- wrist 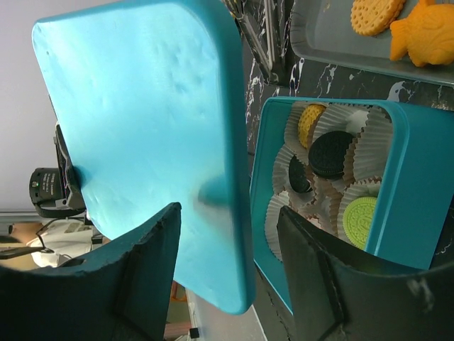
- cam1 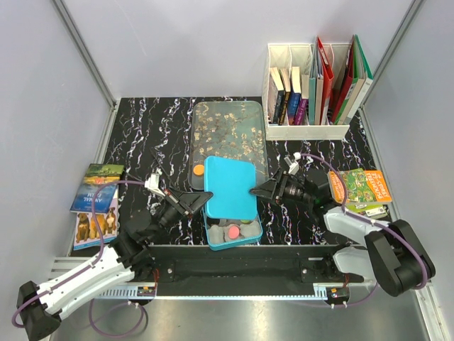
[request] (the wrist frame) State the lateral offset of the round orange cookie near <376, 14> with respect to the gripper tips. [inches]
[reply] right 4.7 inches
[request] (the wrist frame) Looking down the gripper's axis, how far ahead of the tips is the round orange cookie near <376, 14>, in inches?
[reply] 6.0 inches
